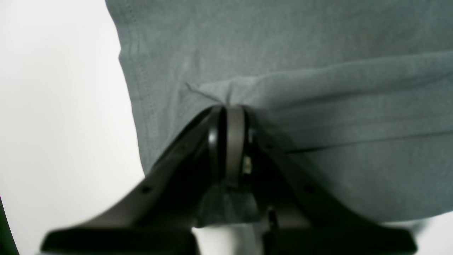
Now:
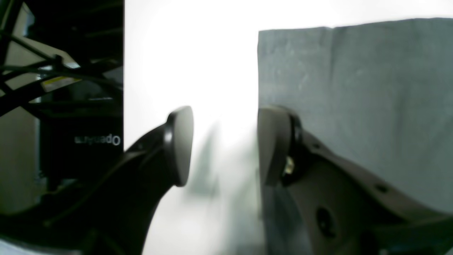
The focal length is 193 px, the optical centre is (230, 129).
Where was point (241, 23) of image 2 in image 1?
out of view
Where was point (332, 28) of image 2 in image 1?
out of view
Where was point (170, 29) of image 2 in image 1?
out of view
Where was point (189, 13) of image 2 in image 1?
out of view
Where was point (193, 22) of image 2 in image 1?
out of view
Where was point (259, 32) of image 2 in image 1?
out of view
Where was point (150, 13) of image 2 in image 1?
out of view
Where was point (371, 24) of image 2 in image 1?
out of view
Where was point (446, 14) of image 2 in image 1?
out of view
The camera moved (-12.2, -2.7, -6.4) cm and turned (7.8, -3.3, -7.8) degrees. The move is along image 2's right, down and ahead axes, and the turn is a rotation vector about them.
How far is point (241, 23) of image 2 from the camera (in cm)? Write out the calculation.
In image 1: out of view, so can't triangulate
Depth ≈ 21.4 cm
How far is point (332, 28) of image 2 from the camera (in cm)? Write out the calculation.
In image 1: out of view, so can't triangulate
Depth ≈ 18.8 cm
